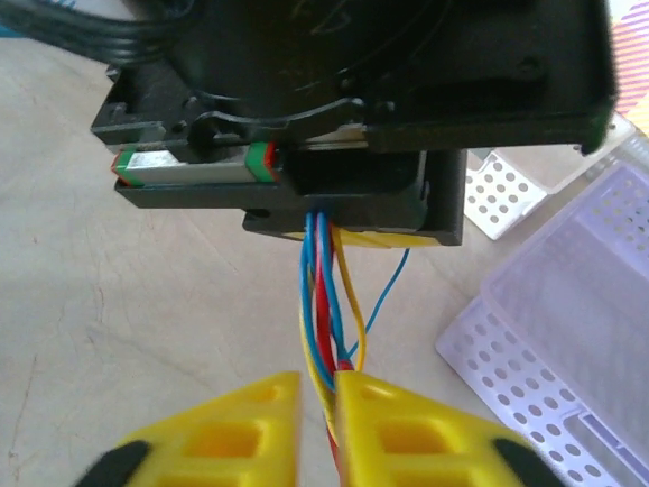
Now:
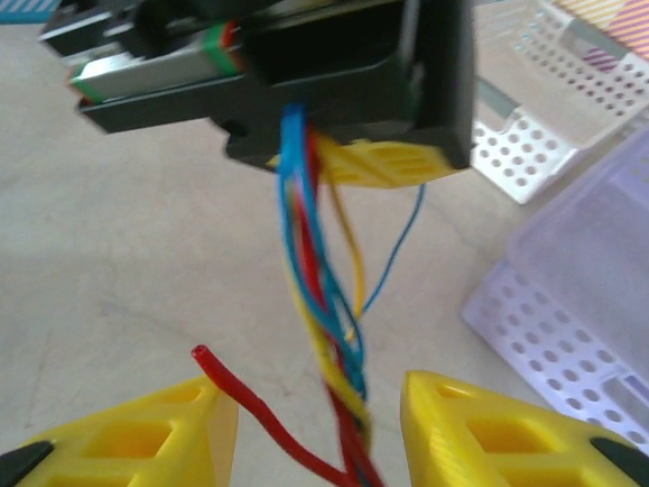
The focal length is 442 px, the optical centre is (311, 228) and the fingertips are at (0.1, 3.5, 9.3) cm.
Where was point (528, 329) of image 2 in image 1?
[497, 365]
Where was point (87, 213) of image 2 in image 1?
[76, 237]
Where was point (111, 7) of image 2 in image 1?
[163, 117]
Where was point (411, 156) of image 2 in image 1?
[410, 238]
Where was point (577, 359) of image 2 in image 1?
[542, 396]
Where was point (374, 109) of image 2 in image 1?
[389, 220]
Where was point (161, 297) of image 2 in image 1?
[148, 325]
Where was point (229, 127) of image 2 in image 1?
[252, 210]
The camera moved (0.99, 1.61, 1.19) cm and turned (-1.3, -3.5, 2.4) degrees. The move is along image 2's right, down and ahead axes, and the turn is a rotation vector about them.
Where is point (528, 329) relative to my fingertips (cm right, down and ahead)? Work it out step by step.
In image 1: (497, 365)
Lens distortion: small
Without the rotation = (497, 365) rotated by (1.3, 3.5, -2.4) degrees = (534, 349)
Disparity in y = 349 - 329 = 20 px
Pixels from centre = 349 - 228 = 121 px
Depth = (focal length * move down - pixels from centre * move ahead) / disparity = (442 * 1.61 - 121 * 1.19) / 20 = (711.62 - 143.99) / 20 = 567.63 / 20 = 28.4 cm
Right of the camera = (x - centre x) * depth / focal length = (528 - 311) * 28.4 / 442 = 13.9 cm
Down from the camera = (y - centre y) * depth / focal length = (329 - 228) * 28.4 / 442 = 6.5 cm
Offset = (right, down, depth) - fingertips = (13.9, 6.5, 28.4) - (0.1, 3.5, 9.3) = (13.8, 3.0, 19.1) cm
Between the fingers? no
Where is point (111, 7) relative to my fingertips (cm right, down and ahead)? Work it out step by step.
In image 1: (163, 117)
Lens distortion: small
Without the rotation = (163, 117) rotated by (1.3, 3.5, -2.4) degrees = (187, 114)
Disparity in y = 114 - 7 = 107 px
Pixels from centre = 114 - 228 = -114 px
Depth = (focal length * move down - pixels from centre * move ahead) / disparity = (442 * 1.61 - (-114) * 1.19) / 107 = (711.62 - (-135.66)) / 107 = 847.28 / 107 = 7.9 cm
Right of the camera = (x - centre x) * depth / focal length = (111 - 311) * 7.9 / 442 = -3.6 cm
Down from the camera = (y - centre y) * depth / focal length = (7 - 228) * 7.9 / 442 = -4.0 cm
Offset = (right, down, depth) - fingertips = (-3.6, -4.0, 7.9) - (0.1, 3.5, 9.3) = (-3.7, -7.5, -1.4) cm
Between the fingers? no
